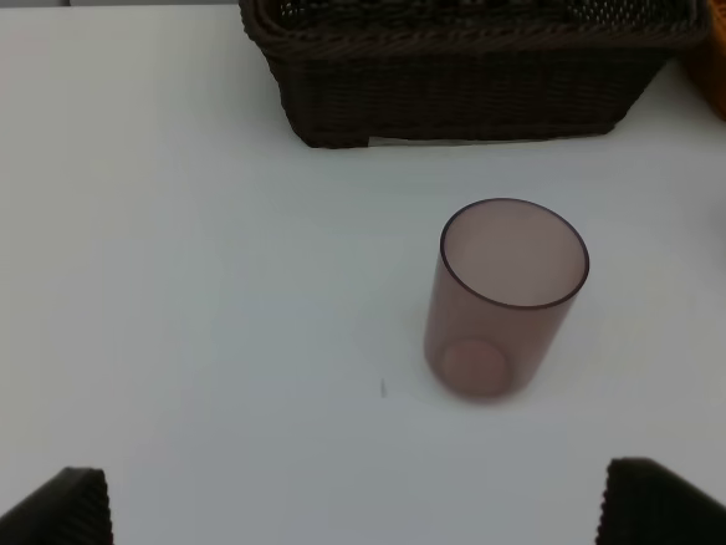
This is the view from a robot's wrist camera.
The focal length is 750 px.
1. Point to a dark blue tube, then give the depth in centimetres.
not in the image
